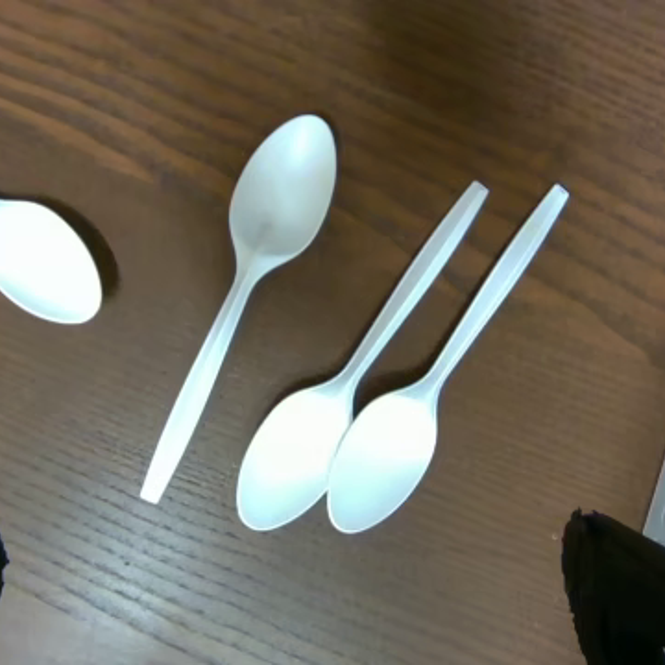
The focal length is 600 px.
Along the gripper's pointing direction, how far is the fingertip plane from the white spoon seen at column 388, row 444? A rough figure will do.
12 cm
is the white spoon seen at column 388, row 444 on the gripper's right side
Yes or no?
Yes
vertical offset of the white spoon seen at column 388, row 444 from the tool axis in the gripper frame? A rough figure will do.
Down by 7 cm
